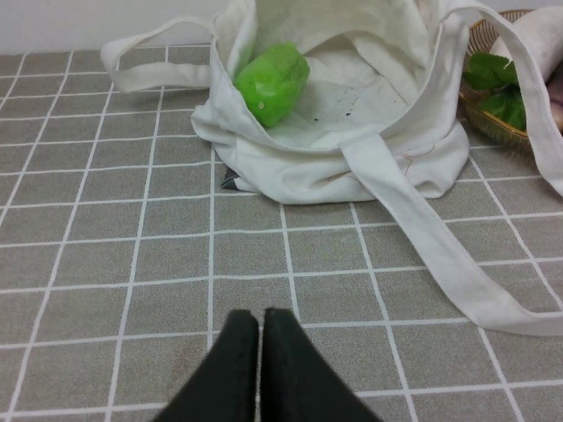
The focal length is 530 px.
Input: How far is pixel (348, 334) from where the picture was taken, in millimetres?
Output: 270 millimetres
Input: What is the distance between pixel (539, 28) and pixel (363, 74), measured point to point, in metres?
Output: 0.133 metres
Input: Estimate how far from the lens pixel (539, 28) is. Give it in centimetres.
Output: 41.7 centimetres
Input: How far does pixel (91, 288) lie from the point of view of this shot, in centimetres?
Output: 28.6 centimetres
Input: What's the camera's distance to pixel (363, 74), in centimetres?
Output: 45.4 centimetres
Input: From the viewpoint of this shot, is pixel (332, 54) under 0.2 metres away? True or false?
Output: false
